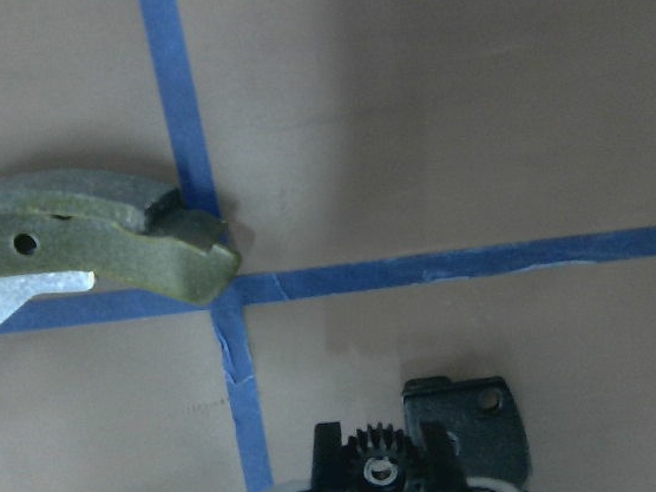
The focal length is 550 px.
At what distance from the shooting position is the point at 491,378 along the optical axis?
7.01 inches

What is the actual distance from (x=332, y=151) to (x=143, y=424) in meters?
0.114

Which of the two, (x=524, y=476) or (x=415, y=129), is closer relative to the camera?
(x=415, y=129)

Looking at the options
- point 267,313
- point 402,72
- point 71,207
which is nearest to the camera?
point 71,207

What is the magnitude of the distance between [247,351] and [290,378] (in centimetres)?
1.8

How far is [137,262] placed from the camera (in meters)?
0.148

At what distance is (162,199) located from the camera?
151 mm

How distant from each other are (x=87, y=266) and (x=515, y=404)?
0.139 m

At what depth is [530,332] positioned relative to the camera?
0.597ft

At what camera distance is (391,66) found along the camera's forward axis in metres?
0.158

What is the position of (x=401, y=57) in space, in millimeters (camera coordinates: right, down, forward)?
(21, -54, 157)

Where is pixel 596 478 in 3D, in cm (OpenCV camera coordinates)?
(10.0, 8.7, 20.0)

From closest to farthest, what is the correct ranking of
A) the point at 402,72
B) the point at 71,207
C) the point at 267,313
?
the point at 71,207
the point at 402,72
the point at 267,313

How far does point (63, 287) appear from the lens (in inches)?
6.27

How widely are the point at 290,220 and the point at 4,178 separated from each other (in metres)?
0.082

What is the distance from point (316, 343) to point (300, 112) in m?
0.075

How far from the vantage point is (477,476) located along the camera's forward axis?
183 mm

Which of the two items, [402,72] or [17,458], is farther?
[17,458]

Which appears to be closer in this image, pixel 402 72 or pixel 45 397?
pixel 402 72

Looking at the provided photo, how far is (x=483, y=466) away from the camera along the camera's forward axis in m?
0.183

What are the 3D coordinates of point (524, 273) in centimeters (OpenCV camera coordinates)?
(6.4, 0.9, 17.6)

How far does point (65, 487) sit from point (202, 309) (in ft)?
0.288

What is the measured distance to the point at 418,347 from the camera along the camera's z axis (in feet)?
0.599
